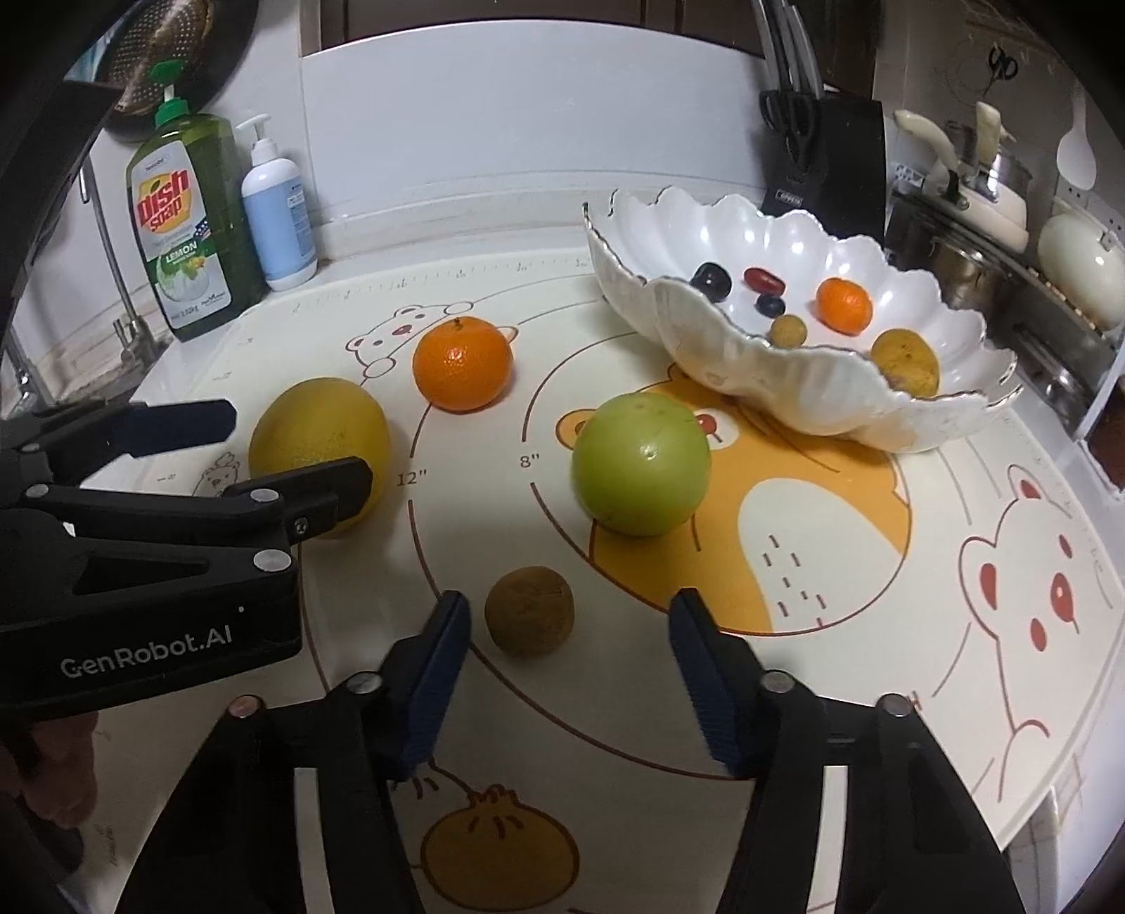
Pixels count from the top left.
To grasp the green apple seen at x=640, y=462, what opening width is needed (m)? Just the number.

0.046

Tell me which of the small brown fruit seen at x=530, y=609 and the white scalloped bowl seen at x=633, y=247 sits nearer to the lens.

small brown fruit

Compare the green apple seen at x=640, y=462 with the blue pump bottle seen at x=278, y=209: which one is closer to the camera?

green apple

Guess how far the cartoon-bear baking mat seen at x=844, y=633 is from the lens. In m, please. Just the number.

0.126

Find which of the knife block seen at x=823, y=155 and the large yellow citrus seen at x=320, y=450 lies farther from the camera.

knife block

